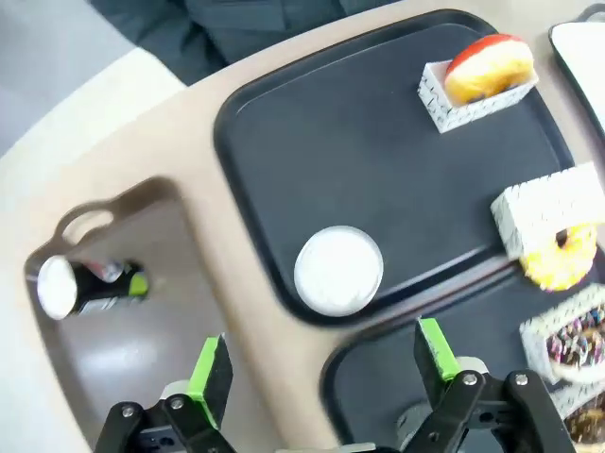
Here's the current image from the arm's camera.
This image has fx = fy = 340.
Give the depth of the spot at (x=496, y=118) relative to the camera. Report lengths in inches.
Approx. 11.9 in

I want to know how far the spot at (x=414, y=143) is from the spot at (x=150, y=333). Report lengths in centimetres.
Approx. 34.3 cm

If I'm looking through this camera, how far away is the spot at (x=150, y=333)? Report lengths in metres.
Approx. 0.344 m

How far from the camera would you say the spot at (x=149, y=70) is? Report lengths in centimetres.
Approx. 126.8 cm

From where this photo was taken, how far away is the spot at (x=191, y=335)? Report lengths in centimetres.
Approx. 33.7 cm

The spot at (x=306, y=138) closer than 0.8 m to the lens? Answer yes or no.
Yes

